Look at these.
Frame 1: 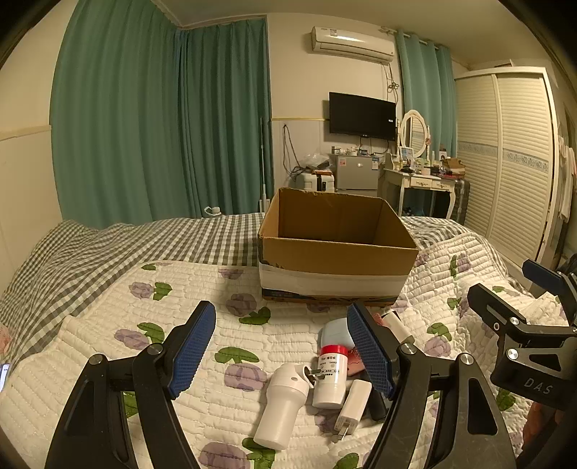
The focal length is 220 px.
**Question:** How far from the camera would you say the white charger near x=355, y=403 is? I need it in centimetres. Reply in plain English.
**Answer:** Looks like 17.1cm.

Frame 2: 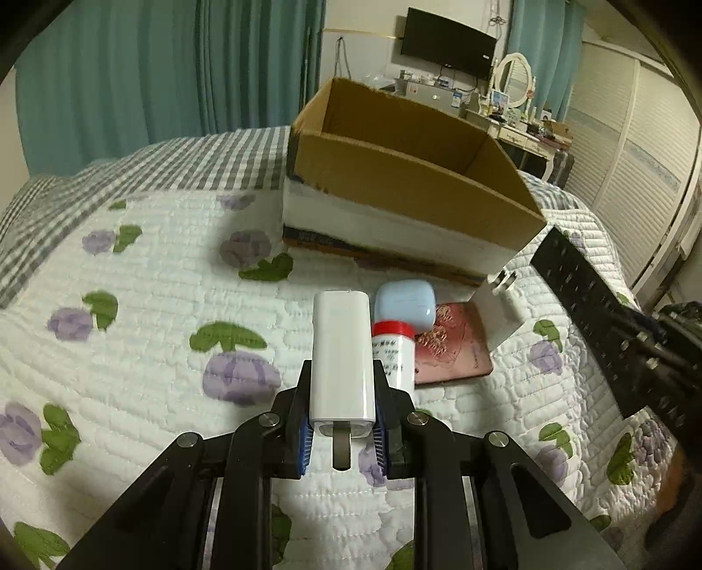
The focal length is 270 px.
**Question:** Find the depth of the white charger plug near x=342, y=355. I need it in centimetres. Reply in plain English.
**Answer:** I'd say 9.4cm.

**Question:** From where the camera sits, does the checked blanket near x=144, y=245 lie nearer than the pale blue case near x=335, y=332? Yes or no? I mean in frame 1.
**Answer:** No

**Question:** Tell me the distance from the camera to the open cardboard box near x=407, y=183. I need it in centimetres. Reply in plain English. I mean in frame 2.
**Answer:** Somewhere near 16.8cm.

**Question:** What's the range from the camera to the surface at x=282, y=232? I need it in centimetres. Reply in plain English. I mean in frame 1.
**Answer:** It's roughly 46.2cm from the lens.

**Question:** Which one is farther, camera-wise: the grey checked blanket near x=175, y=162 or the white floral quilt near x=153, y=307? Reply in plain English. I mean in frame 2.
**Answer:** Looks like the grey checked blanket.

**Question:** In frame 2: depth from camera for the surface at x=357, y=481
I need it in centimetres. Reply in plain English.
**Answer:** Maybe 14.2cm.

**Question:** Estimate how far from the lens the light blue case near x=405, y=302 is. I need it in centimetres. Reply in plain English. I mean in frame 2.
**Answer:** Roughly 20.3cm from the viewpoint.

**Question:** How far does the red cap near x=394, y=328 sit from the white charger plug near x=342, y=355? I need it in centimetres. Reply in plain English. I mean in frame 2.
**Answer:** Close to 10.0cm.

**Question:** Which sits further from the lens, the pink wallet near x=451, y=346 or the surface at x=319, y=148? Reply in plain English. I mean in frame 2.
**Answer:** The pink wallet near x=451, y=346.

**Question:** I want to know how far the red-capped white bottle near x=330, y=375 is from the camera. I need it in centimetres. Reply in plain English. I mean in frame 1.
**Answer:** 21.4cm, roughly.

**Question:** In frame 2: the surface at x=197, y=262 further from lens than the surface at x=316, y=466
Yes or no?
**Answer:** Yes

